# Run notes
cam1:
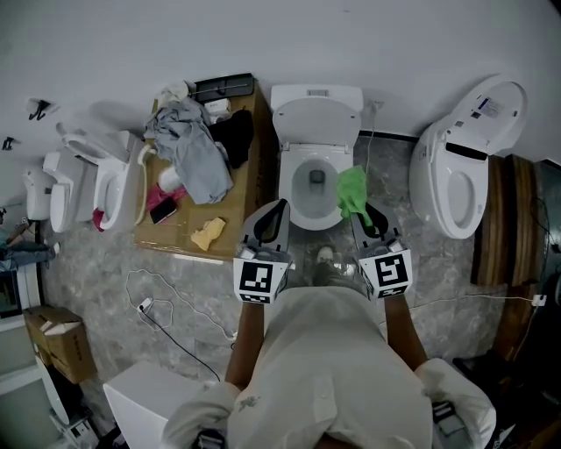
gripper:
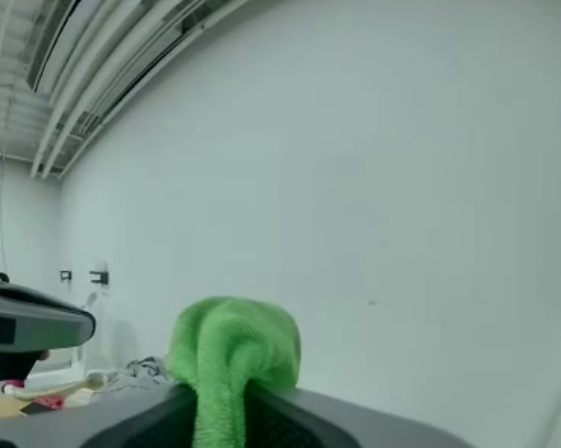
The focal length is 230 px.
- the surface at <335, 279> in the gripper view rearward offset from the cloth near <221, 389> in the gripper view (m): 0.58
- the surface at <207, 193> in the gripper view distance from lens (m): 0.96
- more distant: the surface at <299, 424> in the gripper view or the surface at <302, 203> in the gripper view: surface at <302, 203> in the gripper view
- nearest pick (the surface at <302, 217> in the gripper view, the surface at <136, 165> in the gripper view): surface at <302, 217> in the gripper view
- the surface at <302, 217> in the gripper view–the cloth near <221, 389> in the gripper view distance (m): 0.68
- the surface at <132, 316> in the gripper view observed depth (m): 1.08
